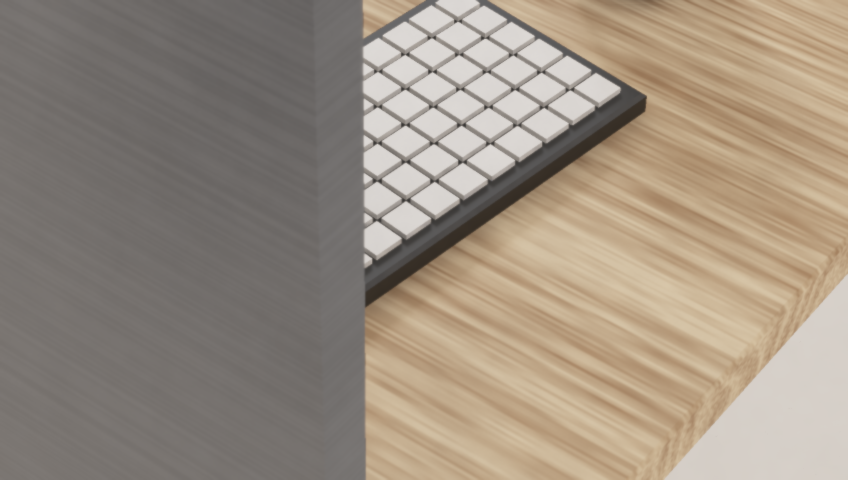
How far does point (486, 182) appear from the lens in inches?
42.30

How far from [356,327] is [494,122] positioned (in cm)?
44.6

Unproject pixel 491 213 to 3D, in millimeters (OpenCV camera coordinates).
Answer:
(32, -12, 1073)

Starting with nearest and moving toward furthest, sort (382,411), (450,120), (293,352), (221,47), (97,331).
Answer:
(221,47) < (293,352) < (97,331) < (382,411) < (450,120)

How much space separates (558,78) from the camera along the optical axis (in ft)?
3.702

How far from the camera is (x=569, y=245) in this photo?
1066 mm

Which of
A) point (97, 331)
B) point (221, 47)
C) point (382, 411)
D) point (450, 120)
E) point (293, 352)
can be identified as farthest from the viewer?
point (450, 120)

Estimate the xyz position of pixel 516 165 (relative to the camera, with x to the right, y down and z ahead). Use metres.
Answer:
(0.044, -0.035, 1.085)

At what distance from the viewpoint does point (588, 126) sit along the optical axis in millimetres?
1107

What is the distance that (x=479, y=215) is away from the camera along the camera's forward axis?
106.6 cm

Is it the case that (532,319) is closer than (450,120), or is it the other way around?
(532,319)

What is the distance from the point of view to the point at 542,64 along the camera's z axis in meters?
1.136

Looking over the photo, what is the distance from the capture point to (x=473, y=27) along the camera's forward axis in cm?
115.8

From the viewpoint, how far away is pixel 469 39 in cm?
114.9

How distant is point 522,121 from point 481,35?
0.225ft

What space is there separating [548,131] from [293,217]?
0.483m

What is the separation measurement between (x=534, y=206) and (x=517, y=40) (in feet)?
0.347

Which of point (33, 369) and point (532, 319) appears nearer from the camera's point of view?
point (33, 369)

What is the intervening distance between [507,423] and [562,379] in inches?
1.42

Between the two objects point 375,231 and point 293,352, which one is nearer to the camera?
point 293,352

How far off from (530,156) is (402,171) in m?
0.063

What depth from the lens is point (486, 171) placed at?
1.077 m

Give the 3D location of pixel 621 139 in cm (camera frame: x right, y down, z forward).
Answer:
(9.7, -4.9, 112.1)
